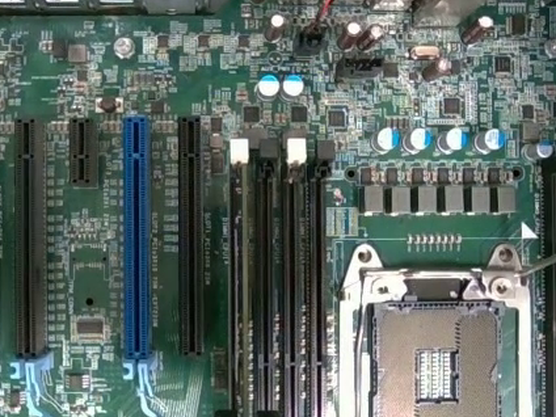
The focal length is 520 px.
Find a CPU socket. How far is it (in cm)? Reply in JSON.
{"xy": [436, 366], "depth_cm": 20.2}
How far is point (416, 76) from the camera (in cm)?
20.4
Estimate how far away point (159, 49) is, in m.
0.203
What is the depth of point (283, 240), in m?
0.201
